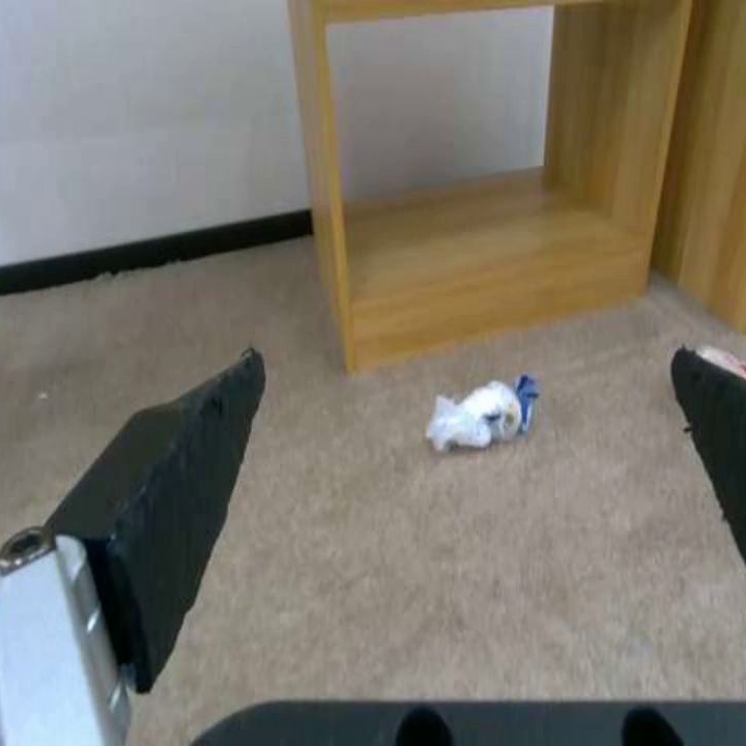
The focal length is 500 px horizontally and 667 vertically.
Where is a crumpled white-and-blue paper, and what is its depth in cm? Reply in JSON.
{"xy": [481, 412], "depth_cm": 66.9}
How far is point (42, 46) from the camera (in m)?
0.918
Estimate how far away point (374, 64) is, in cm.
110.1
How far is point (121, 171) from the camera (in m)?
1.030
